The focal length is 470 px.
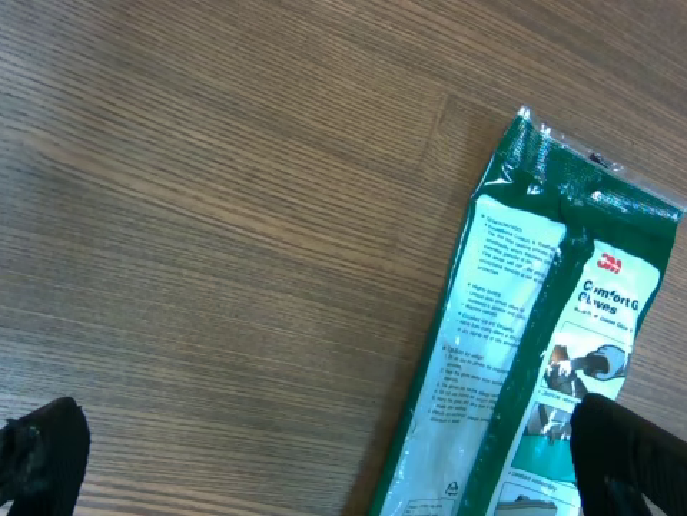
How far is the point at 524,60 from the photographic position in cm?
24.5

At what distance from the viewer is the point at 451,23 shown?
0.753ft

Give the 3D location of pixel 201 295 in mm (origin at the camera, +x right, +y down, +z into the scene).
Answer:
(-64, 17, 205)

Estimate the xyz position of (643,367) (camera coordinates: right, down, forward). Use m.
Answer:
(0.186, 0.068, 0.292)

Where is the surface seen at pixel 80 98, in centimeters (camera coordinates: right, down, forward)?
(-10.6, -6.4, 18.3)

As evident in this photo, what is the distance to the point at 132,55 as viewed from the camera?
0.19 meters

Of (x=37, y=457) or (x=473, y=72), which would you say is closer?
(x=37, y=457)

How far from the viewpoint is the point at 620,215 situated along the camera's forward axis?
0.26 metres

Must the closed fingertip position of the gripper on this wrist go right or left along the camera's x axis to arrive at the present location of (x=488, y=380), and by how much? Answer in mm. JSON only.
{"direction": "right", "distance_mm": 79}

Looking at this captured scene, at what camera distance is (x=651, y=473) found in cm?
6.9

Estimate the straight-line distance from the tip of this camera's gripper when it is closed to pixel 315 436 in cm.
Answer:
14.6

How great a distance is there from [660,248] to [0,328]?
331mm

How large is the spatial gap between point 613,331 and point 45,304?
284mm

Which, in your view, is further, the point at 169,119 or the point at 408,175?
the point at 408,175

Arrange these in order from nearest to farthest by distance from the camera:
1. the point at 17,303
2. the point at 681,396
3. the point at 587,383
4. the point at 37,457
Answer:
the point at 37,457 < the point at 17,303 < the point at 587,383 < the point at 681,396

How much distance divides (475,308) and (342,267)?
0.07 meters

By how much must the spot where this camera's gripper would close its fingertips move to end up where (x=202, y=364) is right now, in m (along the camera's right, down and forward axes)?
(-0.060, 0.014, 0.114)

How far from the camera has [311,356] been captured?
0.22 metres

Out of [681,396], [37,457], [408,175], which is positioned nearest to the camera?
[37,457]

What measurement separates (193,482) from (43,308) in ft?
0.34

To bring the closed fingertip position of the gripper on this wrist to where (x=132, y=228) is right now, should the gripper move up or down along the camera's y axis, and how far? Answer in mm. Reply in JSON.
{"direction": "up", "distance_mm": 46}

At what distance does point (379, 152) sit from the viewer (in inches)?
8.85

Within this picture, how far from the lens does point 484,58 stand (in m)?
0.24

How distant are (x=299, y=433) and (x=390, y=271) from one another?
0.299 feet

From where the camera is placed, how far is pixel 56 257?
0.18 meters

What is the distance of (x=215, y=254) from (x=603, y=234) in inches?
7.98

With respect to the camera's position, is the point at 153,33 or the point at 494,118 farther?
the point at 494,118
